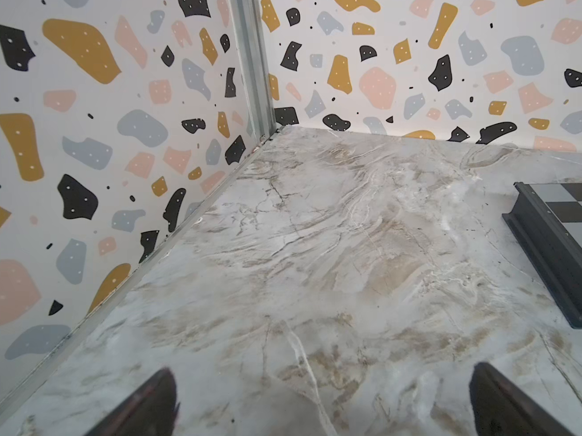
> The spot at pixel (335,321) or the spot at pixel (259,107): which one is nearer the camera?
spot at pixel (335,321)
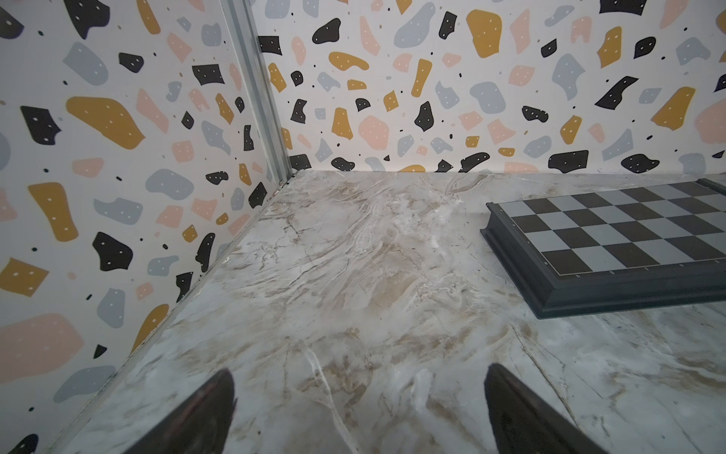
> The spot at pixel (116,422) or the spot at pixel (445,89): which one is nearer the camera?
spot at pixel (116,422)
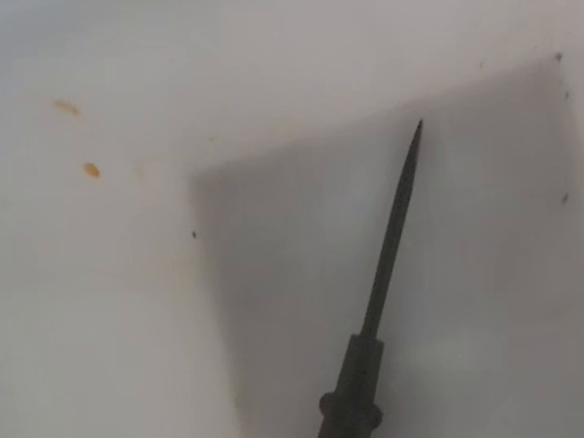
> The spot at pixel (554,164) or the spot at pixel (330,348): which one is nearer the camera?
spot at pixel (554,164)
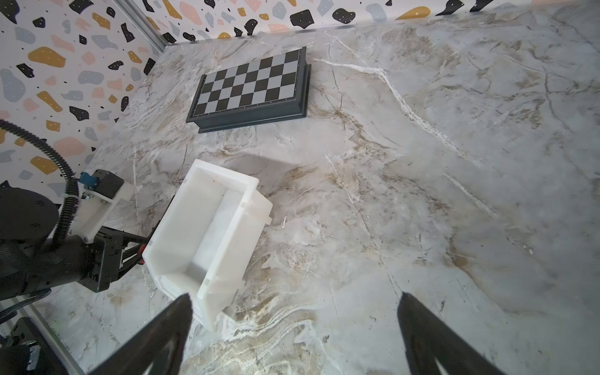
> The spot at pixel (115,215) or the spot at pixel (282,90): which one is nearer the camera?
spot at pixel (282,90)
